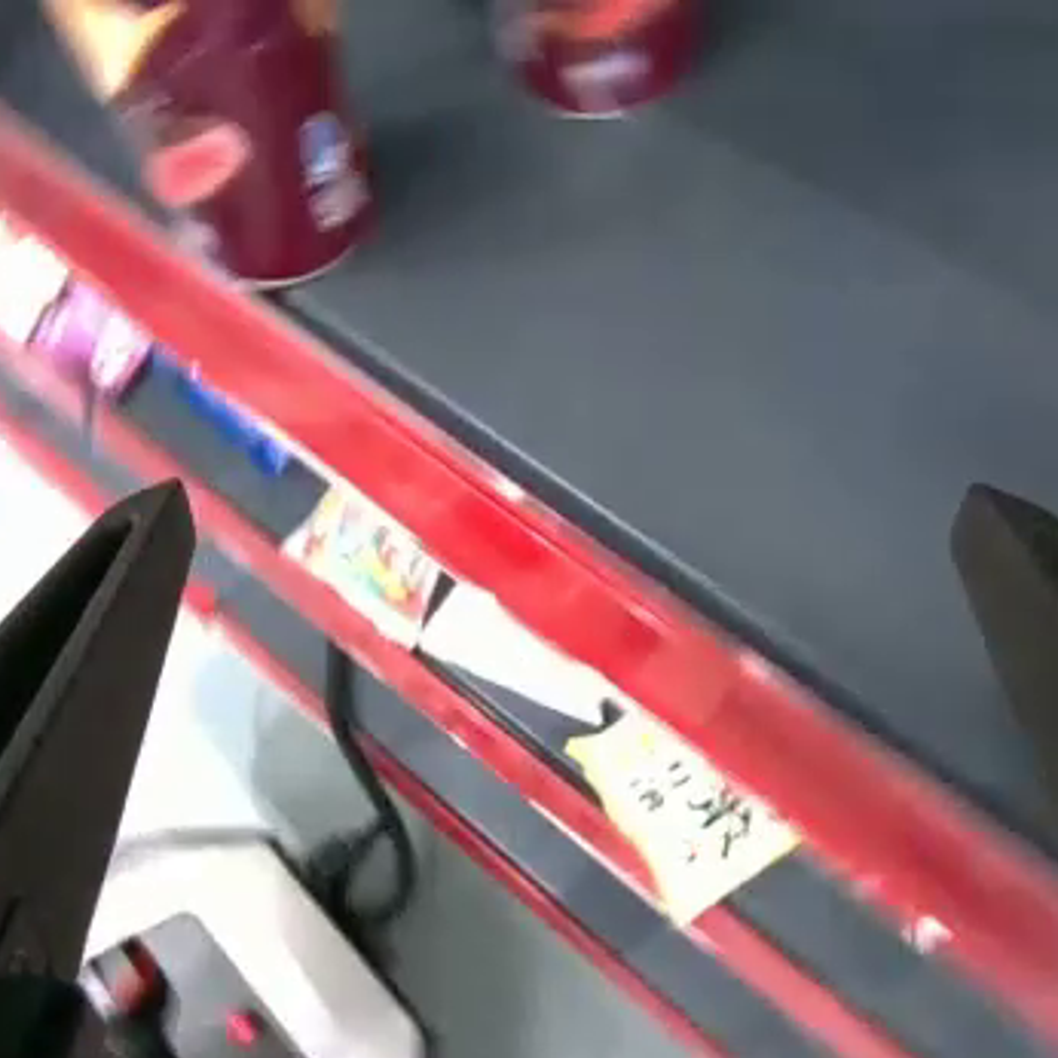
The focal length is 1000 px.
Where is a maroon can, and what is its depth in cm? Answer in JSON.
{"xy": [600, 56], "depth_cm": 31.5}
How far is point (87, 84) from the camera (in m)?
0.369
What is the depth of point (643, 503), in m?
0.266
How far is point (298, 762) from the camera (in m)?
1.151
